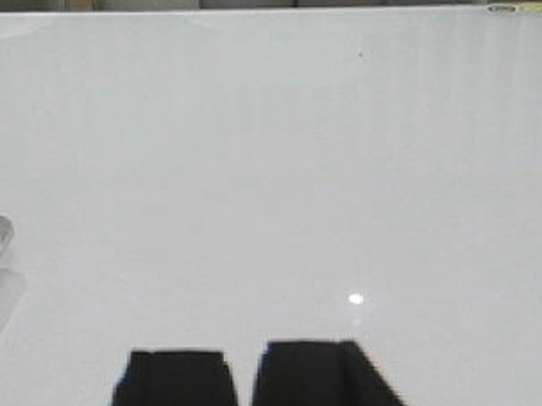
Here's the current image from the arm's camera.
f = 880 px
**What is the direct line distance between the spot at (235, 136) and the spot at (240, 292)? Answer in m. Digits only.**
0.19

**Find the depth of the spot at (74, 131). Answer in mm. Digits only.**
623

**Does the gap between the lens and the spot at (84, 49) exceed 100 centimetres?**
Nope.

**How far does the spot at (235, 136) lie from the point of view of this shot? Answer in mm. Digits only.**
608

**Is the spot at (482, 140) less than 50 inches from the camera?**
Yep.

